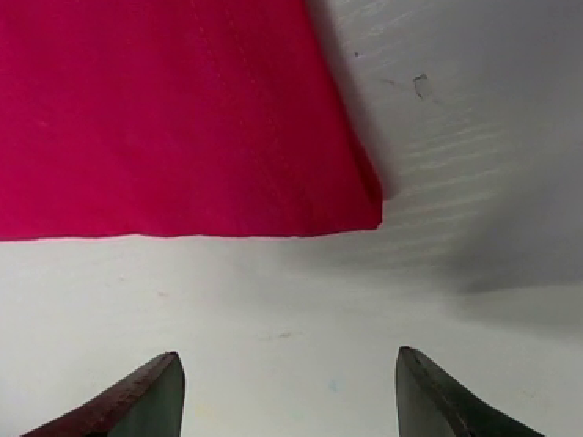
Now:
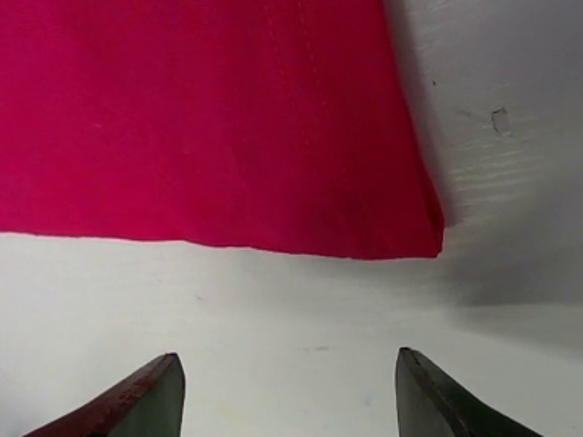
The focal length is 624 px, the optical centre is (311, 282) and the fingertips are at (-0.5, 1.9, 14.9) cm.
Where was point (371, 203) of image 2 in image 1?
[309, 179]
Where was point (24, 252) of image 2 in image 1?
out of view
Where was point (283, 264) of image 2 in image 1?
[238, 252]
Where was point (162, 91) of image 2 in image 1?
[100, 83]
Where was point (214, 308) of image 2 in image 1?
[179, 305]
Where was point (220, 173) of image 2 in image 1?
[165, 161]
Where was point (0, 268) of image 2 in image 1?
out of view
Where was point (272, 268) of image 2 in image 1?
[233, 259]
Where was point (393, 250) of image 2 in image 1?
[335, 224]
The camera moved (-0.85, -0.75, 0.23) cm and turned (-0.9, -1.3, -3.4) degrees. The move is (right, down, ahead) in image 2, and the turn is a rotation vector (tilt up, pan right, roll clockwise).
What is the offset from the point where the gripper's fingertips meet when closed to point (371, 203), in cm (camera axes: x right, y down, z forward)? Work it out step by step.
In image 1: (309, 179)
Lens distortion: small
With the camera's turn undone = (309, 179) rotated by (0.9, 1.3, 3.4) degrees = (330, 169)
Parallax in x = 330 - 371 = -41 px
Pixels from centre = 330 - 311 = 19 px
Depth = (focal length × move right - pixels from centre × move ahead) / parallax = (624 × (-0.85) - 19 × 0.23) / (-41) = (-530.4 - 4.37) / (-41) = -534.77 / (-41) = 13.0 cm
Right of the camera = (x - centre x) × depth / focal length = (371 - 311) × 13.0 / 624 = 1.2 cm
Down from the camera = (y - centre y) × depth / focal length = (203 - 282) × 13.0 / 624 = -1.6 cm
Offset = (right, down, depth) - fingertips = (1.2, -1.6, 13.0) - (-0.5, 1.9, 14.9) = (1.7, -3.5, -1.9) cm
Between the fingers? no
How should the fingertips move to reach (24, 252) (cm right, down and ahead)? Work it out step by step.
In image 1: out of view, so can't triangulate
Depth by eye ≈ 23.9 cm
Right of the camera = (x - centre x) × depth / focal length = (24 - 311) × 23.9 / 624 = -11.0 cm
Down from the camera = (y - centre y) × depth / focal length = (252 - 282) × 23.9 / 624 = -1.1 cm
Offset = (right, down, depth) - fingertips = (-11.0, -1.1, 23.9) - (-0.5, 1.9, 14.9) = (-10.5, -3.0, 9.0) cm
Between the fingers? no
